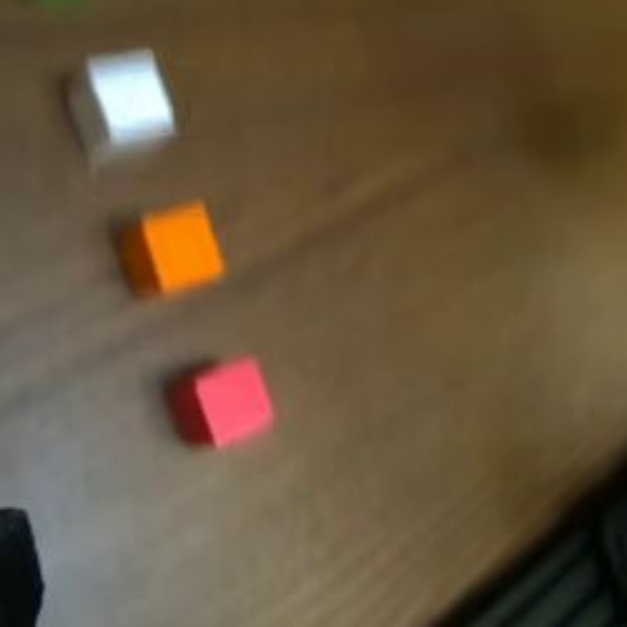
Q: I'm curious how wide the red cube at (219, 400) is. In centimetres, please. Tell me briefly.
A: For the red cube at (219, 400), the width is 3.6 cm.
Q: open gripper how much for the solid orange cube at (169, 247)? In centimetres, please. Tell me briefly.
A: The breadth of the solid orange cube at (169, 247) is about 3.6 cm.
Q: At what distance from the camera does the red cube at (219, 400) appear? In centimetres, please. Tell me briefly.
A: The range from the camera to the red cube at (219, 400) is 31.6 cm.
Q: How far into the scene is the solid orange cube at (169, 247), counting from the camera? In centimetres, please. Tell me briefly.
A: The z-distance from the camera to the solid orange cube at (169, 247) is 31.5 cm.
